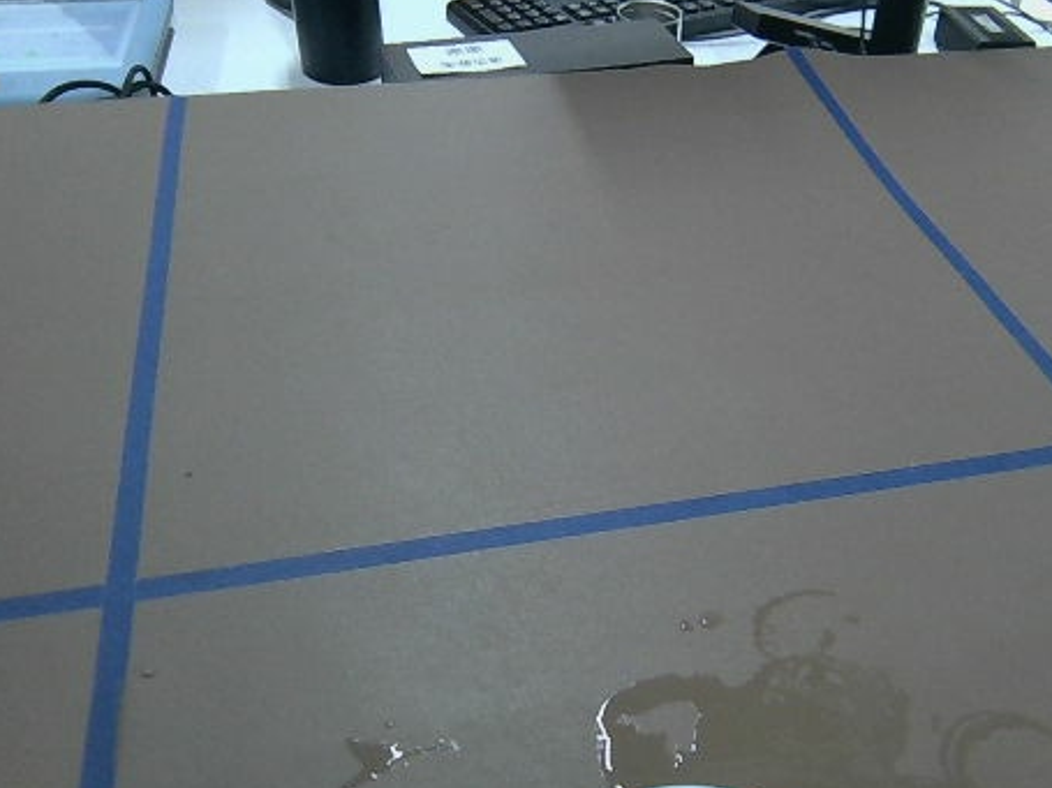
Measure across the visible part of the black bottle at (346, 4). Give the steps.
Real span ≈ 6.7 cm
Edges: (295, 9), (378, 1)
Apparent span = √((378 − 295)² + (9 − 1)²) = 83 px
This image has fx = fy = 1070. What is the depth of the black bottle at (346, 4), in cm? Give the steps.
Distance from the camera = focal length × real span ÷ apparent span = 1070 × 6.7 ÷ 83 = 86.4 cm
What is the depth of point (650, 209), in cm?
58.0
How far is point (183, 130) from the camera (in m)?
0.62
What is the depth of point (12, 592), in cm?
36.9
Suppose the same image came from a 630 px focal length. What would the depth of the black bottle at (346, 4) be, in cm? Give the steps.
Distance from the camera = focal length × real span ÷ apparent span = 630 × 6.7 ÷ 83 = 50.9 cm
